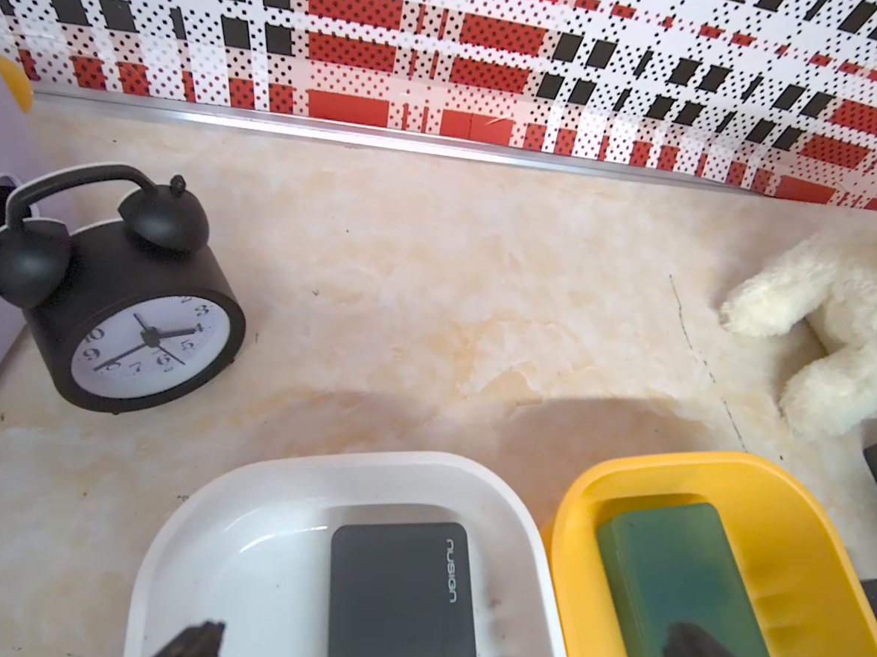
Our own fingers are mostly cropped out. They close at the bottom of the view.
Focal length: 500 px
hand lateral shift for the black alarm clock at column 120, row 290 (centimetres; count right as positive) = -13
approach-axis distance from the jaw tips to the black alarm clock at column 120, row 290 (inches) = 5
